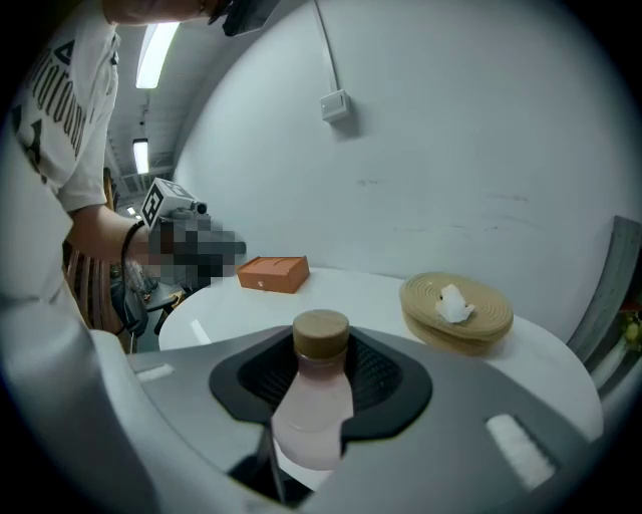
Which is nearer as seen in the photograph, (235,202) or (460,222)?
(460,222)

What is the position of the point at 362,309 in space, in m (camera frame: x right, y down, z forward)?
(0.107, 0.138, 0.368)

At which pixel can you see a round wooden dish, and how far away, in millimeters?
(456, 312), 188 millimeters

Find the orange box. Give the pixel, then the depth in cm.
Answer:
(273,274), 47.5 cm

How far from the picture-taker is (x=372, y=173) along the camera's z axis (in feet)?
1.409

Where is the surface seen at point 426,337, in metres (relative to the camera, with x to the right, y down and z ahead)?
(0.201, 0.156, 0.233)

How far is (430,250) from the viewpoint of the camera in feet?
1.335

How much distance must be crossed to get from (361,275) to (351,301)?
153mm

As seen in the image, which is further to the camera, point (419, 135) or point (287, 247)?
point (287, 247)

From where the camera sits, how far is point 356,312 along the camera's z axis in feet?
1.191

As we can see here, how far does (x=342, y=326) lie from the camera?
91 millimetres

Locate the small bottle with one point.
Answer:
(312,411)

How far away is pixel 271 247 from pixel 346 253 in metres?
0.459

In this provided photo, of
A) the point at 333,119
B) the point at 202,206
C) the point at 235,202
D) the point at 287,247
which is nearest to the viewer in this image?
the point at 202,206

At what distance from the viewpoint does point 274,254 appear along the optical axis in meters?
0.841

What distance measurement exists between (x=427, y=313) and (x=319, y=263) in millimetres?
487

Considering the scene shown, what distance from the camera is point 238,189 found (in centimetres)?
85.4

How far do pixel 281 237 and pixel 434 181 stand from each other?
67.8cm

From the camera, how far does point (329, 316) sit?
100 millimetres

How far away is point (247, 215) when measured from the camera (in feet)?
2.878
